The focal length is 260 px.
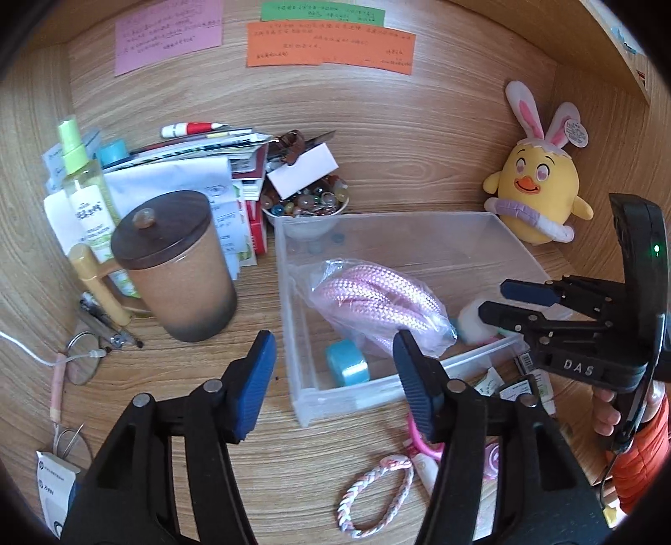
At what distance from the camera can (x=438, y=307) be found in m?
0.155

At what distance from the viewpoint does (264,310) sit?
0.815ft

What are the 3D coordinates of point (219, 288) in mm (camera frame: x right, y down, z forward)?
(-98, 13, 200)

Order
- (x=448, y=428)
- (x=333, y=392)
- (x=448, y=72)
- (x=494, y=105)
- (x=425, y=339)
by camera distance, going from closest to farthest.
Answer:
(x=448, y=428)
(x=333, y=392)
(x=425, y=339)
(x=448, y=72)
(x=494, y=105)

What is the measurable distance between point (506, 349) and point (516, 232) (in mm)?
265

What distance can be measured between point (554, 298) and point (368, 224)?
188 mm

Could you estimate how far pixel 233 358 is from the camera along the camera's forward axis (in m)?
0.209

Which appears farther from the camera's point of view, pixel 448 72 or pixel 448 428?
pixel 448 72

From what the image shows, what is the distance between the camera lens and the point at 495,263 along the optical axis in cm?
27.7

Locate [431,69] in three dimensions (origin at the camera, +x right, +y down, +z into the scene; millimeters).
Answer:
(131, -278, 255)

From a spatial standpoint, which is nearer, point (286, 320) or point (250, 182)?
point (286, 320)

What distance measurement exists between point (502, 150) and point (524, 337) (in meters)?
0.394

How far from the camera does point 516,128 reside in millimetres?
331

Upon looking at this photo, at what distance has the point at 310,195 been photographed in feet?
0.954

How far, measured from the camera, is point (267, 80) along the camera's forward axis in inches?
9.33

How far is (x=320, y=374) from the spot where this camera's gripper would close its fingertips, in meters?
0.091

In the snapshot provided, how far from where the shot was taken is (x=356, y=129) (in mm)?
308

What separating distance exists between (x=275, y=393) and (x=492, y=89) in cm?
49.9

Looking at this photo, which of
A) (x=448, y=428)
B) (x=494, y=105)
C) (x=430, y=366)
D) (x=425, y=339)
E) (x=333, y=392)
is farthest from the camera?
(x=494, y=105)

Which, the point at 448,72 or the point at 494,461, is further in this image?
the point at 448,72

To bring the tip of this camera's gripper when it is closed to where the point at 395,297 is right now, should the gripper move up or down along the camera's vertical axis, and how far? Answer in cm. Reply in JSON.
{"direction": "up", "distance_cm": 2.0}

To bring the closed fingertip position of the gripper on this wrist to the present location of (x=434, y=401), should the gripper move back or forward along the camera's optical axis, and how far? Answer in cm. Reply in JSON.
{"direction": "back", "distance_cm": 6.1}

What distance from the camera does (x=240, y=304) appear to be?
0.250 meters

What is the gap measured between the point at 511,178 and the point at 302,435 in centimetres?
45.1

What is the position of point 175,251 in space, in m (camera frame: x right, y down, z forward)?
(-0.105, -0.013, 0.145)

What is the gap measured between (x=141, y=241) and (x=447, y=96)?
406 millimetres

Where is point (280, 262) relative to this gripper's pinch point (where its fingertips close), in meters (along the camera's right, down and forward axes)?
(-0.040, -0.042, 0.055)
